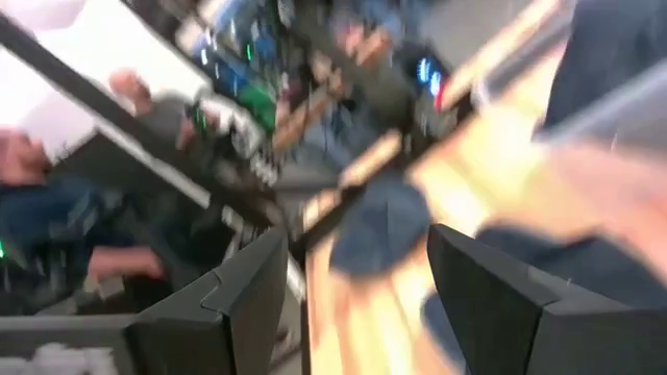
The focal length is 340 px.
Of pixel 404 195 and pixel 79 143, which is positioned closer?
pixel 404 195

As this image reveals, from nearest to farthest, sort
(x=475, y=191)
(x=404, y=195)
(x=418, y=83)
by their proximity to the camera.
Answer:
(x=475, y=191) < (x=404, y=195) < (x=418, y=83)

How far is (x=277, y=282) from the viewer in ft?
0.288

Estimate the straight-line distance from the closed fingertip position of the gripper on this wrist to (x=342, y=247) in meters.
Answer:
0.469

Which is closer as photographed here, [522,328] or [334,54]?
[522,328]

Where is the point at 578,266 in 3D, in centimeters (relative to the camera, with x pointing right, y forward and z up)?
(25.1, 34.2, -8.2)

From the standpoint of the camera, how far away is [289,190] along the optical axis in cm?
69.7

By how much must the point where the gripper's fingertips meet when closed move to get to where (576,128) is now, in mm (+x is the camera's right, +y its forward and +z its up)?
(191, 167, 65)

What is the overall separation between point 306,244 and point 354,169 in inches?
9.23

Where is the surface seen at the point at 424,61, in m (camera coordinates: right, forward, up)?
(0.584, 2.130, 0.775)

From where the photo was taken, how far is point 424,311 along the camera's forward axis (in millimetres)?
416

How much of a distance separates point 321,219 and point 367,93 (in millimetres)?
319

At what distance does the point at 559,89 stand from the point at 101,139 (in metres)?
3.748

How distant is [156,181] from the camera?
3.329m

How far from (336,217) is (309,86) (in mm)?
1183

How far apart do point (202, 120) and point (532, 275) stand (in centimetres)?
203.6

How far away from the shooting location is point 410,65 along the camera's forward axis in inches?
84.28

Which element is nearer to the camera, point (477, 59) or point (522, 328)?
point (522, 328)

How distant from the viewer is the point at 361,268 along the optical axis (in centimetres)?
55.7

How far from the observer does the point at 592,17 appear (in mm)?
269

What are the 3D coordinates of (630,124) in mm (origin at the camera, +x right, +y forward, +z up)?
(216, 243, 44)

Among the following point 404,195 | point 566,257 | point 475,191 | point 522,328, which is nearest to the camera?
point 522,328

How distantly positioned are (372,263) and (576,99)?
0.361 m

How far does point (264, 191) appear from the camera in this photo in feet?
2.266

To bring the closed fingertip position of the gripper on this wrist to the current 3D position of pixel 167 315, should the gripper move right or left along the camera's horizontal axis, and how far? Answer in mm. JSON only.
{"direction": "left", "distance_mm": 38}

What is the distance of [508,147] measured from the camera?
1.768 ft

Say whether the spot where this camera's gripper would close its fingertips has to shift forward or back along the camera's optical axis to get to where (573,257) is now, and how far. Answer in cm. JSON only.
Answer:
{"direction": "forward", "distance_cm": 24.0}
